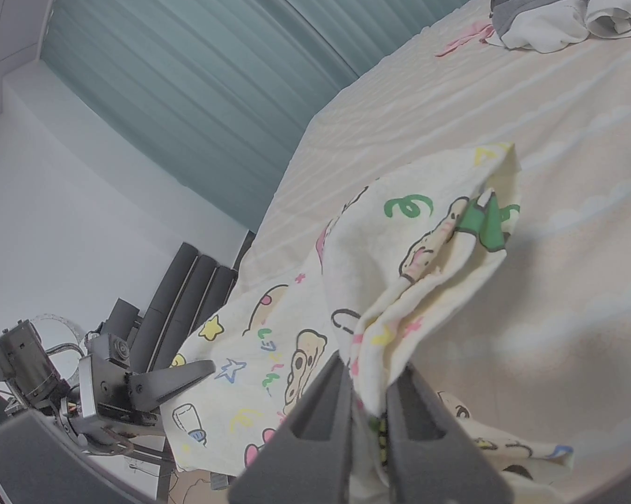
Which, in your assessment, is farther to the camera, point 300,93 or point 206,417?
point 300,93

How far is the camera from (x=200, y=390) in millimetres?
162

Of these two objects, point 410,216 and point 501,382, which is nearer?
point 410,216

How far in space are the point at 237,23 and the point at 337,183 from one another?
143.6 cm

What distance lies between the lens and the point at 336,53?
3.712ft

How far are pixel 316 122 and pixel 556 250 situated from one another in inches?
45.71

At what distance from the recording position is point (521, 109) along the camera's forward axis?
0.195 meters

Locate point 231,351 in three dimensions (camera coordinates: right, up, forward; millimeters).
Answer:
(-65, -75, 179)

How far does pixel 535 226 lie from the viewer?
140 mm

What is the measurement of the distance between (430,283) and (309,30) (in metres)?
1.589

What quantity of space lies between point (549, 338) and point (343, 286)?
5.42 inches

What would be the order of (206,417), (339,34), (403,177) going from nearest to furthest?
(403,177) < (206,417) < (339,34)

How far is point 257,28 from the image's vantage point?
42.36 inches

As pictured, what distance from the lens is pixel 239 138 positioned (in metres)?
1.698

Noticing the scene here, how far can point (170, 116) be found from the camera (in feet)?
5.120

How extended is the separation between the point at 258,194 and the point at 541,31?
2.110 metres

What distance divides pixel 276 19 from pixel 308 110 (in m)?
0.608

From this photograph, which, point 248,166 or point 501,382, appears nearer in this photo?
point 501,382

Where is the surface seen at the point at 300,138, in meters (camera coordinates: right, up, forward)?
(-0.131, 0.812, 1.644)

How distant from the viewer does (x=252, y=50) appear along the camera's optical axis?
3.902ft

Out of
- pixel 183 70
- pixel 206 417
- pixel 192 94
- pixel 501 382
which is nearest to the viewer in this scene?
pixel 501 382

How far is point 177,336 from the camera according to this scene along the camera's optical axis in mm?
1604

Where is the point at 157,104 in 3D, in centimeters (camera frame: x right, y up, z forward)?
(-124.2, 105.0, 149.3)
